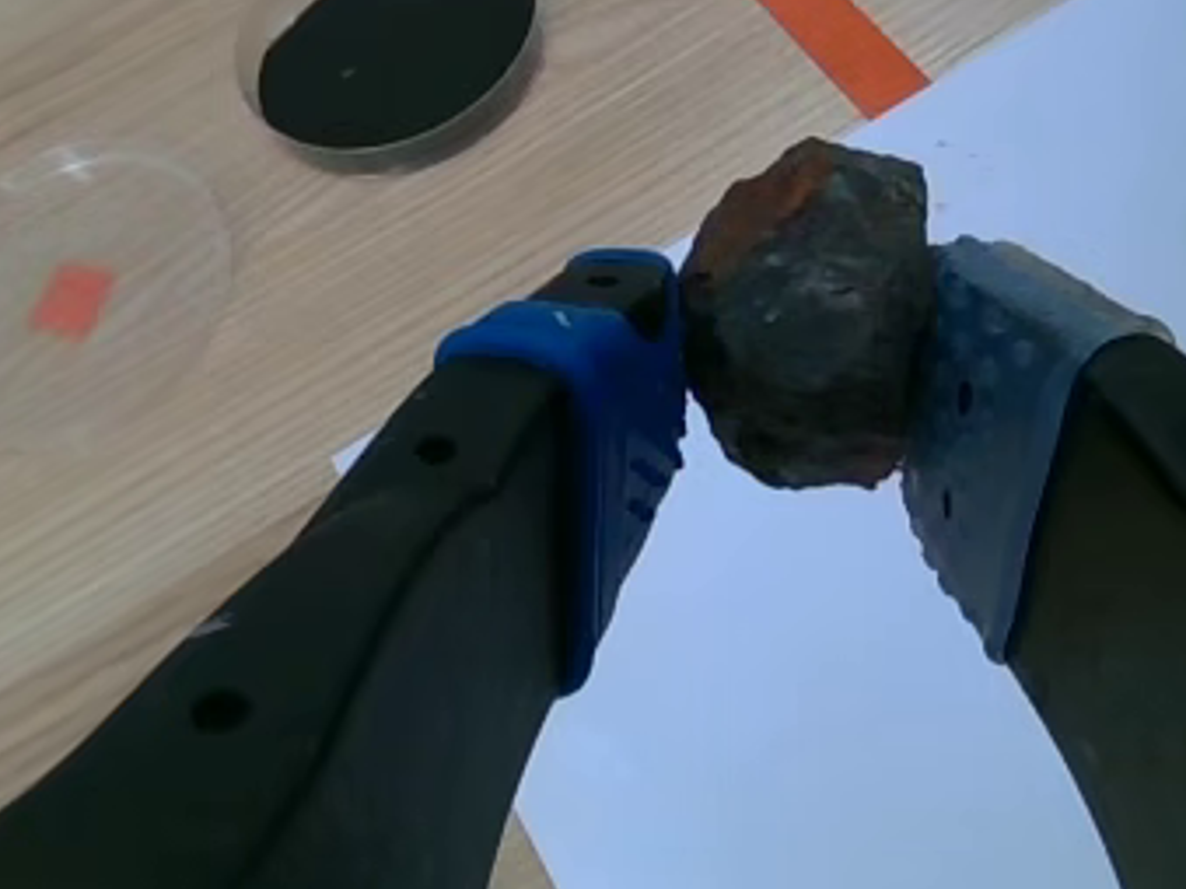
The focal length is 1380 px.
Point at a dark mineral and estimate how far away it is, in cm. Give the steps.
Location: (813, 281)
Endpoints: (808, 141), (808, 488)
Size in the image = 488 - 141 = 347 px
Physical size ≈ 3.4 cm
Depth = focal length × physical size / size in the image = 1380 × 3.4 / 347 = 13.5 cm
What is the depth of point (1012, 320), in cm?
11.5
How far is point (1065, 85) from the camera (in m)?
0.348
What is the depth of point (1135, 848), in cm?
10.7
